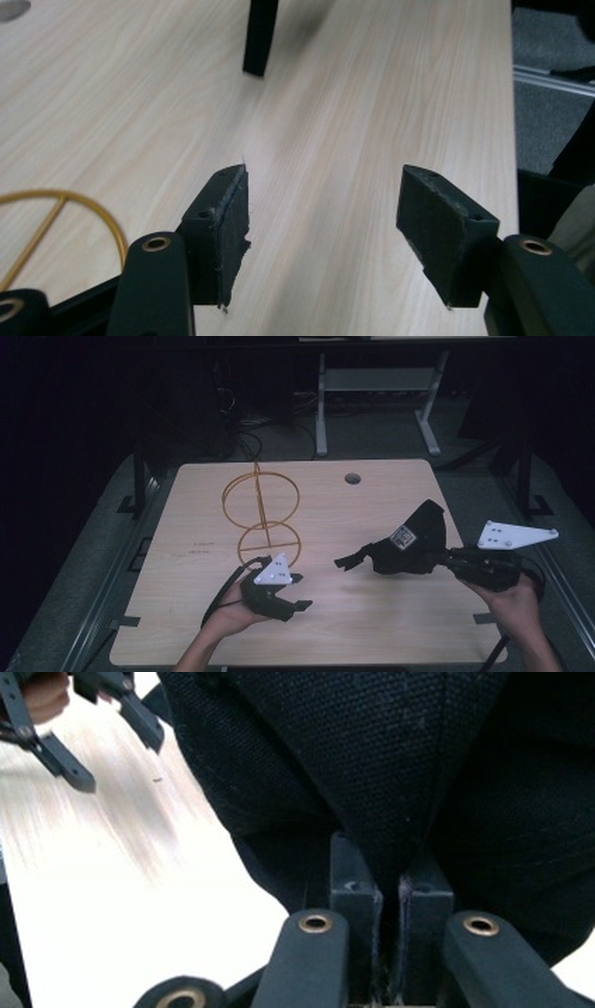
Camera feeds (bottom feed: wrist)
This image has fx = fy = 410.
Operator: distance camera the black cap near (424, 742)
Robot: I'd say 62 mm.
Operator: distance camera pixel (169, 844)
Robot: I'd say 364 mm.
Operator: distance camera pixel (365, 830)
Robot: I'd say 74 mm.
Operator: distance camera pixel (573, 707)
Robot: I'd say 73 mm.
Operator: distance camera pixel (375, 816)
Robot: I'd say 71 mm.
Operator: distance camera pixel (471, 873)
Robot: I'd say 92 mm.
